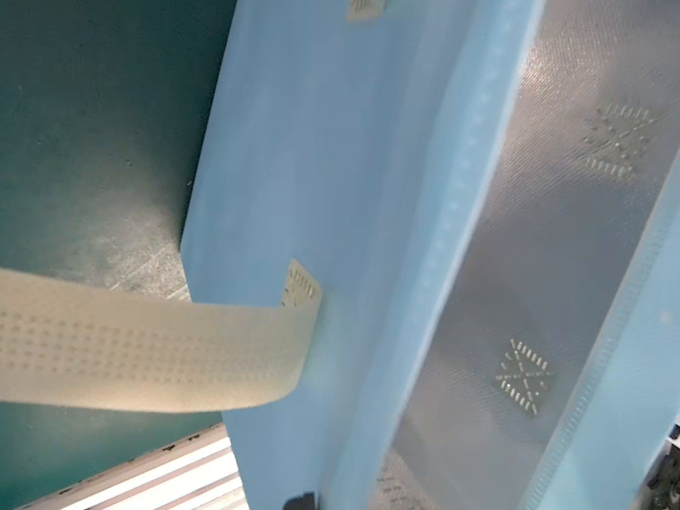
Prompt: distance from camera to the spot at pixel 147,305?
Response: 9.1 centimetres.

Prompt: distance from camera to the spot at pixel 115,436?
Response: 36.1 centimetres.

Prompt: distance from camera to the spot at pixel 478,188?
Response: 7.2 centimetres.

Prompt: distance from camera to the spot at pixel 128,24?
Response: 26.5 centimetres.

